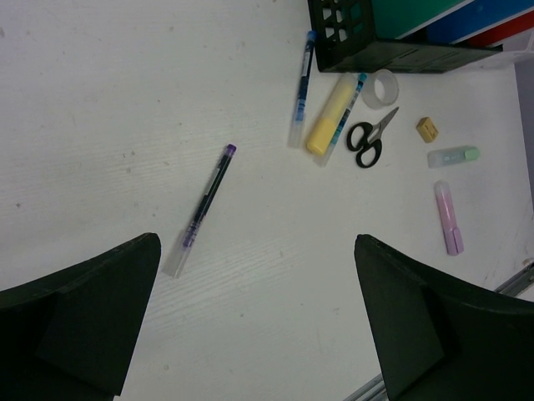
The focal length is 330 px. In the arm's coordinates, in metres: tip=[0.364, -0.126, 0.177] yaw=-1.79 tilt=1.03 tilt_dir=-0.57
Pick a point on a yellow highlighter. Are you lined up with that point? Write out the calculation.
Yellow highlighter: at (323, 131)
Spot straight below the gripper: (170, 231)
Offset right in the image ≈ 0.166 m
Offset up in the image ≈ 0.112 m
Image right, in the arm's axes = (cos(yaw), sin(yaw)) = (cos(-1.79), sin(-1.79)) = (-0.217, -0.976)
Image up, in the arm's axes = (-sin(yaw), cos(yaw)) = (0.976, -0.217)
Move = offset right × image right + offset up × image up = 0.166 × (-0.217, -0.976) + 0.112 × (0.976, -0.217) = (0.073, -0.186) m
New position = tip + move = (0.364, -0.126) + (0.073, -0.186) = (0.437, -0.312) m
Distance to move = √(0.073² + (-0.186)²) = 0.200 m
Lined up (within 0.02 m)? 0.200 ≥ 0.02, so no
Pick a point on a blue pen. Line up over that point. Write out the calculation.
Blue pen: at (297, 125)
Spot straight below the gripper: (170, 231)
Offset right in the image ≈ 0.139 m
Offset up in the image ≈ 0.118 m
Image right, in the arm's axes = (cos(yaw), sin(yaw)) = (cos(-1.79), sin(-1.79)) = (-0.217, -0.976)
Image up, in the arm's axes = (-sin(yaw), cos(yaw)) = (0.976, -0.217)
Move = offset right × image right + offset up × image up = 0.139 × (-0.217, -0.976) + 0.118 × (0.976, -0.217) = (0.085, -0.161) m
New position = tip + move = (0.364, -0.126) + (0.085, -0.161) = (0.449, -0.287) m
Distance to move = √(0.085² + (-0.161)²) = 0.182 m
Already lined up (within 0.02 m)? 0.182 ≥ 0.02, so no
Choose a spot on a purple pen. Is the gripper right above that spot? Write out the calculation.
Purple pen: at (189, 234)
Spot straight below the gripper: (170, 231)
Offset right in the image ≈ 0.018 m
Offset up in the image ≈ -0.002 m
Image right, in the arm's axes = (cos(yaw), sin(yaw)) = (cos(-1.79), sin(-1.79)) = (-0.217, -0.976)
Image up, in the arm's axes = (-sin(yaw), cos(yaw)) = (0.976, -0.217)
Move = offset right × image right + offset up × image up = 0.018 × (-0.217, -0.976) + (-0.002) × (0.976, -0.217) = (-0.006, -0.017) m
New position = tip + move = (0.364, -0.126) + (-0.006, -0.017) = (0.358, -0.143) m
Distance to move = √((-0.006)² + (-0.017)²) = 0.018 m
Lined up (within 0.02 m)? 0.018 < 0.02, so yes
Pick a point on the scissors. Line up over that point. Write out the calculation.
Scissors: at (375, 131)
Spot straight below the gripper: (170, 231)
Offset right in the image ≈ 0.264 m
Offset up in the image ≈ 0.129 m
Image right, in the arm's axes = (cos(yaw), sin(yaw)) = (cos(-1.79), sin(-1.79)) = (-0.217, -0.976)
Image up, in the arm's axes = (-sin(yaw), cos(yaw)) = (0.976, -0.217)
Move = offset right × image right + offset up × image up = 0.264 × (-0.217, -0.976) + 0.129 × (0.976, -0.217) = (0.069, -0.286) m
New position = tip + move = (0.364, -0.126) + (0.069, -0.286) = (0.433, -0.412) m
Distance to move = √(0.069² + (-0.286)²) = 0.294 m
Already lined up (within 0.02 m)? 0.294 ≥ 0.02, so no
